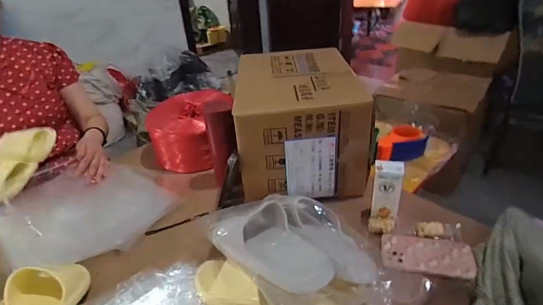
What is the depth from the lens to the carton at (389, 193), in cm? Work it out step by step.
Opposite edges: (393, 161), (387, 217)
True size across the view ≈ 11.6 cm
Apparent size = √((393 - 387)² + (217 - 161)²) = 56 px
Focal length ≈ 340 px
Depth = focal length × true size / apparent size = 340 × 11.6 / 56 = 70.4 cm
